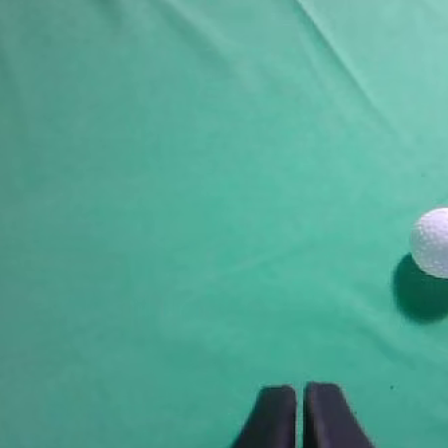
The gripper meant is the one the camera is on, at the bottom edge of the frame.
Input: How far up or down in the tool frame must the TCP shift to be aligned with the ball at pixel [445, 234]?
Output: 38mm down
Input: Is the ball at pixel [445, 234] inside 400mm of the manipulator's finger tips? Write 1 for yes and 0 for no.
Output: 1
